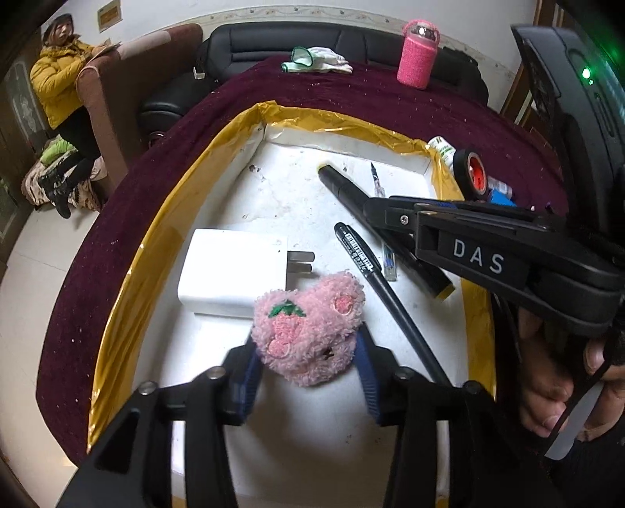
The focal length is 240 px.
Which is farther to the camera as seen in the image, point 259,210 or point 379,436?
point 259,210

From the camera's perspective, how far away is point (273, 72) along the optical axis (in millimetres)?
381

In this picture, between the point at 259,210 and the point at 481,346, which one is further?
the point at 259,210

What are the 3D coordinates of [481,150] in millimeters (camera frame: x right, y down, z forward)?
(293, -196, 300)

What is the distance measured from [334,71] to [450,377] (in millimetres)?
588

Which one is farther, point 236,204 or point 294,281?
point 236,204

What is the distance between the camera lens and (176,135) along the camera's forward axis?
0.23m

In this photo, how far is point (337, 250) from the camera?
0.17 metres

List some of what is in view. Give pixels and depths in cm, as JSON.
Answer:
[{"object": "pink plush toy", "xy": [309, 332], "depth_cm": 10.0}, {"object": "white charger", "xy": [231, 274], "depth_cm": 11.7}, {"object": "black pen", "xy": [375, 281], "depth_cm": 14.9}, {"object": "white foam tray", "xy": [117, 313], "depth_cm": 8.1}]

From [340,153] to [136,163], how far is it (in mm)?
230

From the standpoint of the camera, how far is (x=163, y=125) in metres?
0.91

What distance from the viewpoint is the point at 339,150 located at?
0.729 feet

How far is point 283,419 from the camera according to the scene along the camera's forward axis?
107mm

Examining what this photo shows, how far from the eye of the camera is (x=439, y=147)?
220mm

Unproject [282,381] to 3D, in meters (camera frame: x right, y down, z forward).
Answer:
(-0.015, 0.062, 0.118)

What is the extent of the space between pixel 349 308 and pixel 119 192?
242 millimetres

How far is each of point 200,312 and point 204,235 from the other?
0.141ft

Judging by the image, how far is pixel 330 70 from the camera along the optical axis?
41.7 cm
